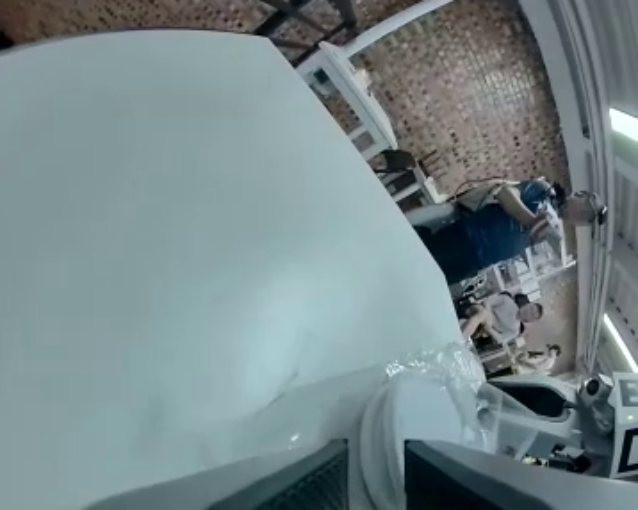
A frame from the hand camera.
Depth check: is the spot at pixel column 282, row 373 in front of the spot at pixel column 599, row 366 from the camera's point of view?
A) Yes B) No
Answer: A
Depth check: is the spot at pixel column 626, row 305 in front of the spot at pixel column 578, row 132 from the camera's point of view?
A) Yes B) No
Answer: B
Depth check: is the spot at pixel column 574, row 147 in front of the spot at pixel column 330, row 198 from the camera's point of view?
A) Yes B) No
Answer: B
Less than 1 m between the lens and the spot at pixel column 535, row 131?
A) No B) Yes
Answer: A
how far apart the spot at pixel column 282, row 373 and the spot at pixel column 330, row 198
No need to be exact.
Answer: 0.2 m
